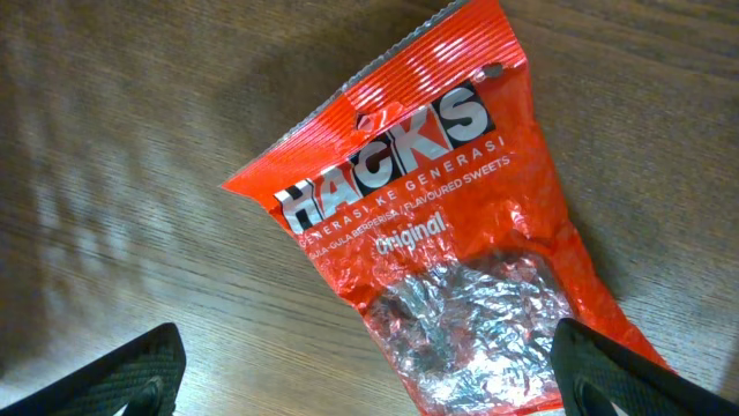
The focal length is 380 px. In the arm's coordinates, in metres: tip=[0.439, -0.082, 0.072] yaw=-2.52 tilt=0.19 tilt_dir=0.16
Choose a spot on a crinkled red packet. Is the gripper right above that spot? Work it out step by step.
Crinkled red packet: at (407, 184)
Going straight down, the gripper lands at: (390, 250)
Offset right in the image ≈ 0.005 m
Offset up in the image ≈ 0.027 m
Image right, in the arm's axes = (cos(yaw), sin(yaw)) = (cos(-2.52), sin(-2.52)) = (-0.813, -0.582)
Image up, in the arm's axes = (-sin(yaw), cos(yaw)) = (0.582, -0.813)
Move = offset right · image right + offset up · image up = 0.005 · (-0.813, -0.582) + 0.027 · (0.582, -0.813) = (0.012, -0.025) m
New position = tip + move = (0.439, -0.082) + (0.012, -0.025) = (0.451, -0.107) m
Length of the move = √(0.012² + (-0.025)²) = 0.028 m
Lined up (within 0.02 m)? 0.028 ≥ 0.02, so no
